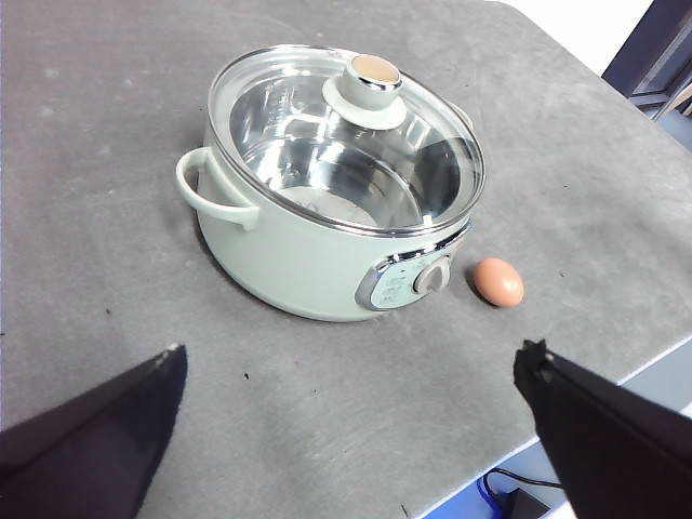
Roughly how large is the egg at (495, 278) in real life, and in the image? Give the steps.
Actual size ≈ 5.7 cm
Endpoints: (479, 262), (519, 302)
Size in the image = sqrt((519 - 479)^2 + (302 - 262)^2) = 57 px
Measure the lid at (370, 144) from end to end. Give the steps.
Actual size ≈ 23.9 cm
Endpoints: (209, 113), (482, 167)
Size in the image = sqrt((482 - 209)^2 + (167 - 113)^2) = 278 px
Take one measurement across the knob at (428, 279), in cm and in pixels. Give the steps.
Actual size ≈ 3.3 cm
Endpoints: (414, 290), (448, 267)
Size in the image = sqrt((448 - 414)^2 + (290 - 267)^2) = 41 px
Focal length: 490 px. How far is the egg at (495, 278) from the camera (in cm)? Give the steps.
Depth = focal length * actual size / size in the image = 490 * 5.7 / 57 = 49.0 cm
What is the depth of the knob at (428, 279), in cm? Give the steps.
Depth = focal length * actual size / size in the image = 490 * 3.3 / 41 = 39.4 cm
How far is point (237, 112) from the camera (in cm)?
41.0
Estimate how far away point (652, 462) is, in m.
0.08
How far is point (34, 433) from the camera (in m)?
0.09
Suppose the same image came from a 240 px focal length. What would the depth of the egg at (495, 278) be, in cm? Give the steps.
Depth = focal length * actual size / size in the image = 240 * 5.7 / 57 = 24.0 cm
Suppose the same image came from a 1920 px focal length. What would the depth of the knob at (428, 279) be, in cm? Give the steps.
Depth = focal length * actual size / size in the image = 1920 * 3.3 / 41 = 154.5 cm
